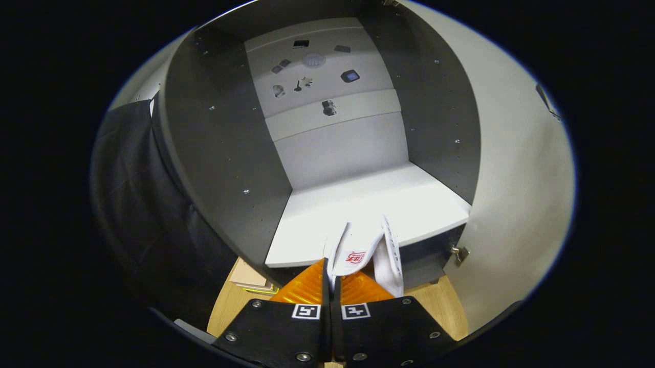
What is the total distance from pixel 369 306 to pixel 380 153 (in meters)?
0.43

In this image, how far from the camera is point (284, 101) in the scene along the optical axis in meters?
0.36

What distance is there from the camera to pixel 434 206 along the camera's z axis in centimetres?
24.9

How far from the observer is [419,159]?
37.7 cm

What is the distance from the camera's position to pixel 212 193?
0.17m

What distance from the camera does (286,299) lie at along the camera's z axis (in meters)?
0.08

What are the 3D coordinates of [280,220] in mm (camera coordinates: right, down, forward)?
(-110, 73, 338)

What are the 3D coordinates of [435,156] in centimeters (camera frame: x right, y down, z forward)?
(21.2, -8.1, 29.3)

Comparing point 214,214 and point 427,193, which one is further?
point 427,193

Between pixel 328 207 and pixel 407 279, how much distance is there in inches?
10.49

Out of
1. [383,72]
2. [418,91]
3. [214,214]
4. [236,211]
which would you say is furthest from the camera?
[383,72]

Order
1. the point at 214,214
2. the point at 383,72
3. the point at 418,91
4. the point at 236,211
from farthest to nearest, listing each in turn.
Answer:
the point at 383,72 → the point at 418,91 → the point at 236,211 → the point at 214,214

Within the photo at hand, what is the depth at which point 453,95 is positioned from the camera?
15.8cm

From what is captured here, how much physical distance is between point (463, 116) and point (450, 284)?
0.49 metres

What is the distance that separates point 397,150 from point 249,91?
1.413ft

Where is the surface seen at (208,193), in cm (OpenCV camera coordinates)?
(-14.8, 0.4, 16.1)

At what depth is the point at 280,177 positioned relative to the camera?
41.4 centimetres

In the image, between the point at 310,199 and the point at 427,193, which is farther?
the point at 310,199

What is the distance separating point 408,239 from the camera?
209mm

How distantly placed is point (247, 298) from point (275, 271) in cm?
43.2

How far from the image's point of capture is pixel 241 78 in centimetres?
25.7

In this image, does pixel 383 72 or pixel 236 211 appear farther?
pixel 383 72

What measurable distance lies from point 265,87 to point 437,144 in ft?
1.45
